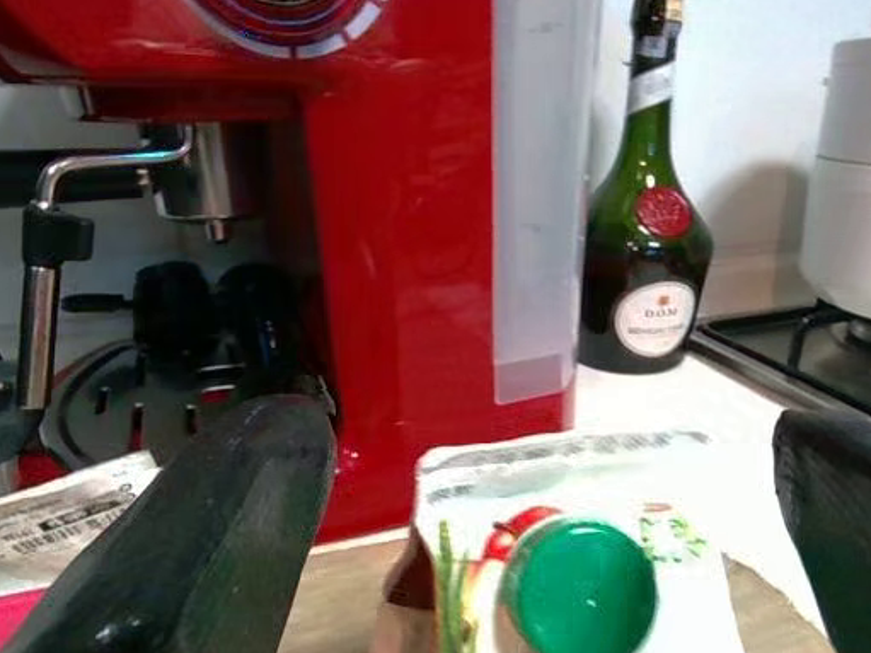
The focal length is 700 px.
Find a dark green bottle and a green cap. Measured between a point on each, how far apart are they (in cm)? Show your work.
Dark green bottle: at (648, 237), depth ≈ 44.4 cm
Green cap: at (580, 587), depth ≈ 13.3 cm
Offset across the image ≈ 14.7 cm
Depth offset = 44.4 - 13.3 = 31.1 cm
Distance = √(offset across the image² + depth offset²) = √(14.7² + 31.1²) = 34.4 cm
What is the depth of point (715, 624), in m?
0.146
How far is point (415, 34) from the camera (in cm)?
23.9
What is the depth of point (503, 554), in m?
0.136
